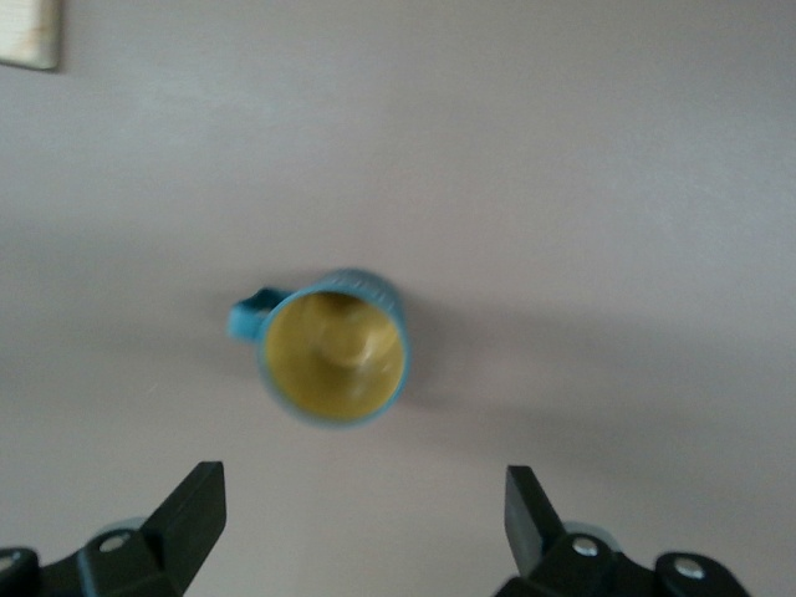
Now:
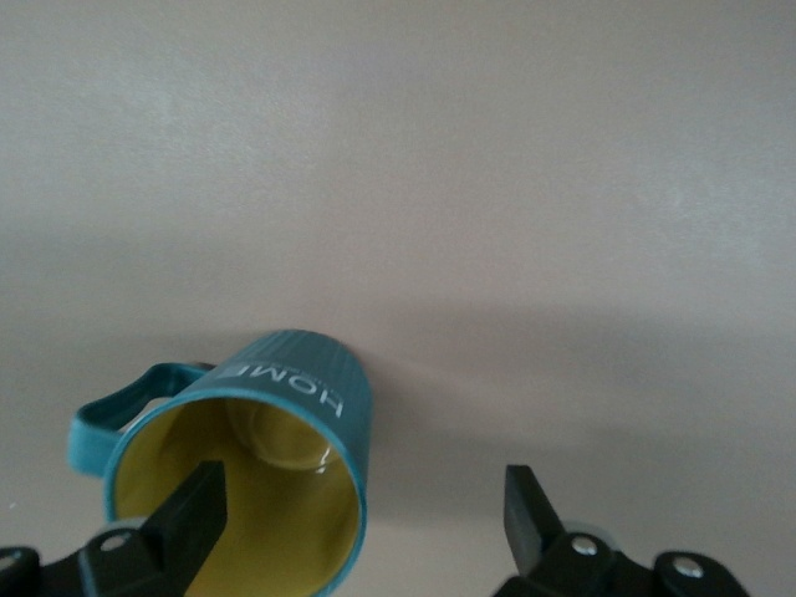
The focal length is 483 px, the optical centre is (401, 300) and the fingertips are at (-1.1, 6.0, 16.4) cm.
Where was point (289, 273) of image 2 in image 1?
[348, 228]
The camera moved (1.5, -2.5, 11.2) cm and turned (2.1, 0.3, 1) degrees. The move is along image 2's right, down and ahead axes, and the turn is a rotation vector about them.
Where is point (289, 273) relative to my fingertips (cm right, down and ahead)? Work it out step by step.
Match in image 1: (348, 228)
Lens distortion: small
Corrected for the turn = (348, 228) rotated by (-2.1, -0.3, -1) degrees = (345, 247)
Parallax in x = 345 - 289 = 56 px
Pixels from centre = 345 - 401 = -56 px
Depth = (focal length × move right - pixels from centre × move ahead) / parallax = (483 × 1.5 - (-56) × 11.2) / 56 = (724.5 - (-627.2)) / 56 = 1351.7 / 56 = 24.1 cm
Right of the camera = (x - centre x) × depth / focal length = (289 - 401) × 24.1 / 483 = -5.6 cm
Down from the camera = (y - centre y) × depth / focal length = (273 - 300) × 24.1 / 483 = -1.3 cm
From the fingertips = (right, down, depth) - fingertips = (-5.6, -1.3, 24.1) - (-1.1, 6.0, 16.4) = (-4.5, -7.3, 7.7) cm
Is that point where the fingertips would close? no
